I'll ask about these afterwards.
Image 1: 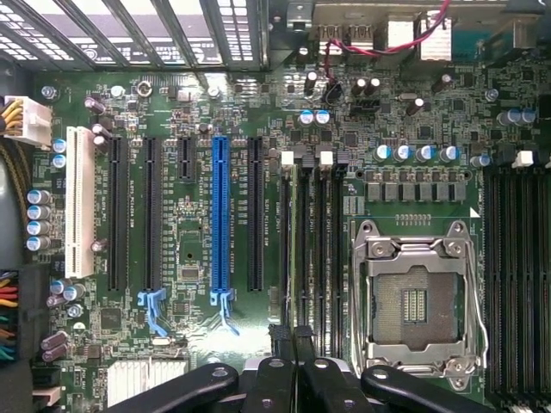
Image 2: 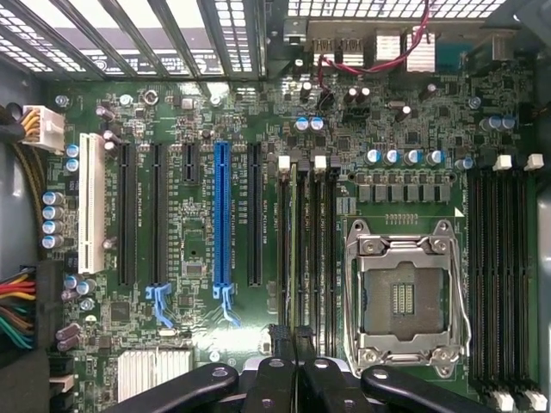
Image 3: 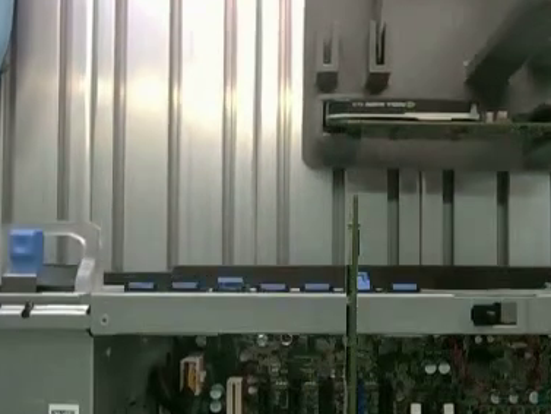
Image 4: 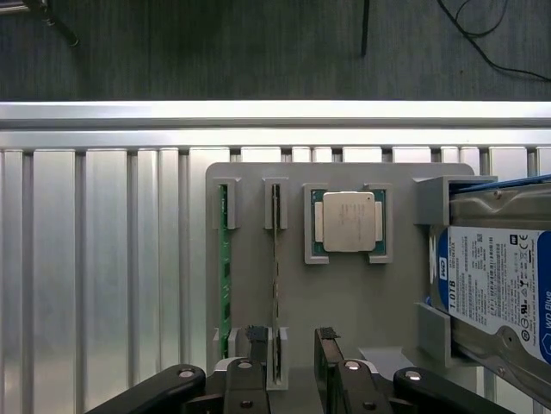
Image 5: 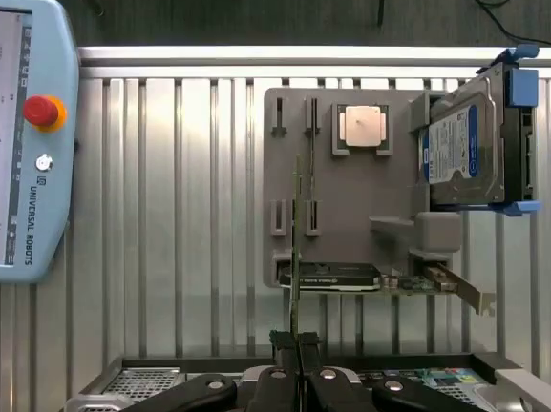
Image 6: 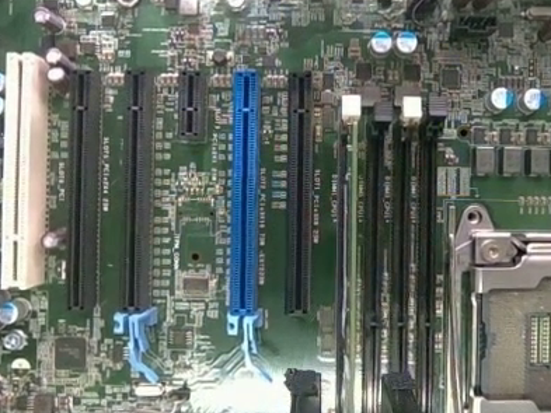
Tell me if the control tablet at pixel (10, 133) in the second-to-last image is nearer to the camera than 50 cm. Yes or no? yes
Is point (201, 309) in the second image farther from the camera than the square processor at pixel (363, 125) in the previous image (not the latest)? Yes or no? no
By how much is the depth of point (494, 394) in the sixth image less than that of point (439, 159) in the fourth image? 7 cm
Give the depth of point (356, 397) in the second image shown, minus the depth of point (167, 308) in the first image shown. -12 cm
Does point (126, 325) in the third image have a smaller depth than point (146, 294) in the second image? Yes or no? no
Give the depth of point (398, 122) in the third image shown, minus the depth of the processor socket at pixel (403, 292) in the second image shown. 12 cm
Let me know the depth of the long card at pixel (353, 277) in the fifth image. 34 cm
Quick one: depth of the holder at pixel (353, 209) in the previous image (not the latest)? 41 cm
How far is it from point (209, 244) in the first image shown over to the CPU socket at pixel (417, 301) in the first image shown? 13 cm
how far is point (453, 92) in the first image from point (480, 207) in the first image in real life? 7 cm
